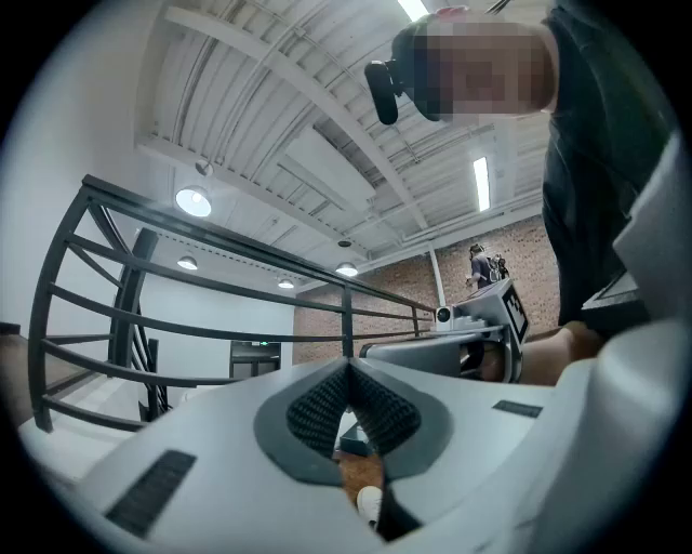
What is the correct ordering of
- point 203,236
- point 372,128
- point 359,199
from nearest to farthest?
point 203,236 < point 372,128 < point 359,199

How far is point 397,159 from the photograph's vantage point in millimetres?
2376

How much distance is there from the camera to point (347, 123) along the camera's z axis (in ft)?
5.382

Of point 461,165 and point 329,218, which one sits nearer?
point 461,165

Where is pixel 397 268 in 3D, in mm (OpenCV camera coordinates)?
(1496, -195, 4737)

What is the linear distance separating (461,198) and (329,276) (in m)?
3.804

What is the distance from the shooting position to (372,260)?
5.234 m

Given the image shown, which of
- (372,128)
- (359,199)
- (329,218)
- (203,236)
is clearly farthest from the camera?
(329,218)

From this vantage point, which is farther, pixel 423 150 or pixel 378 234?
pixel 378 234

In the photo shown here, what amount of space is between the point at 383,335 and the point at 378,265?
3.792 metres

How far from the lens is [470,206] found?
10.651 feet

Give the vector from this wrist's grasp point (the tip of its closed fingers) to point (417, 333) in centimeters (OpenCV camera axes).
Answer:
(104.9, 82.1, 214.3)

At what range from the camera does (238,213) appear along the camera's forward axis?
3.382 m

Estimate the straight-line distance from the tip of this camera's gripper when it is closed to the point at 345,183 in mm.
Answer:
2846

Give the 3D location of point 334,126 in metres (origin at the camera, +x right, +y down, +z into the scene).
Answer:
(-0.180, -2.160, 1.868)

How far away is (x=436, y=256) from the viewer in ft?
13.285

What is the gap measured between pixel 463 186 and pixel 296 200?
140.07 inches

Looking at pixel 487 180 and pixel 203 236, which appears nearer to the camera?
pixel 203 236

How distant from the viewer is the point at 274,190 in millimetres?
2914

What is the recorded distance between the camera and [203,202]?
1667 millimetres

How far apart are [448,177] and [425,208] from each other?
0.908 meters

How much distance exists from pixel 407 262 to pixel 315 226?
2.777 metres

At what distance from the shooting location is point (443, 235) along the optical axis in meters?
3.997

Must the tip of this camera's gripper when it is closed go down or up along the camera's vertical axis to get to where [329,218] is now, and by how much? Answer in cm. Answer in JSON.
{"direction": "up", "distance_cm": 144.8}

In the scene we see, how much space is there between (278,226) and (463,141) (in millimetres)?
4356

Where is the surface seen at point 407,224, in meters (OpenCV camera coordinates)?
(1.571, -1.337, 4.036)

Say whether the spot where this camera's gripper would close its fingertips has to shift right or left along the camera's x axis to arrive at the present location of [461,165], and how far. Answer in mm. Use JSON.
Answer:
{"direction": "right", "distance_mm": 2097}
